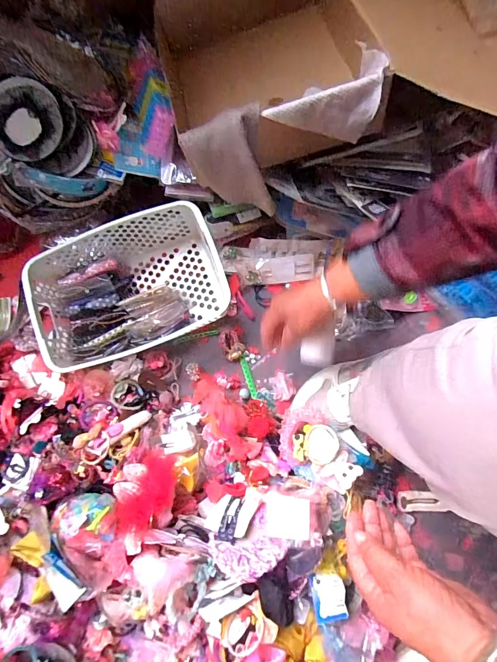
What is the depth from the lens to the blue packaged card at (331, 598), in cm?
42.0
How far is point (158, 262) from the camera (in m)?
0.534
